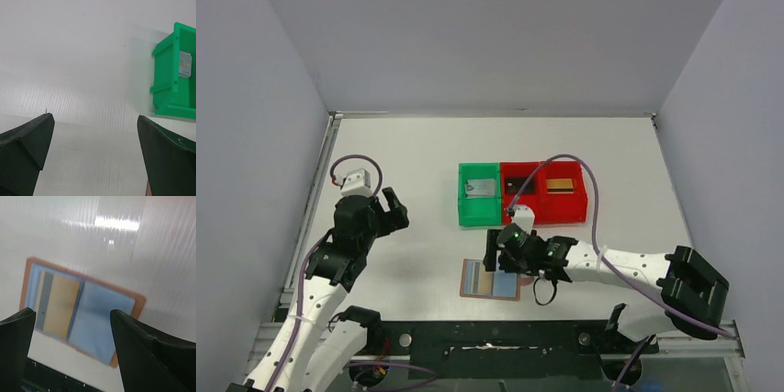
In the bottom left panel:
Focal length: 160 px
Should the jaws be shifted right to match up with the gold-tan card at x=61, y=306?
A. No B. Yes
A. No
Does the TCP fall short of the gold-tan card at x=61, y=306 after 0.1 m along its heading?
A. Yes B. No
B. No
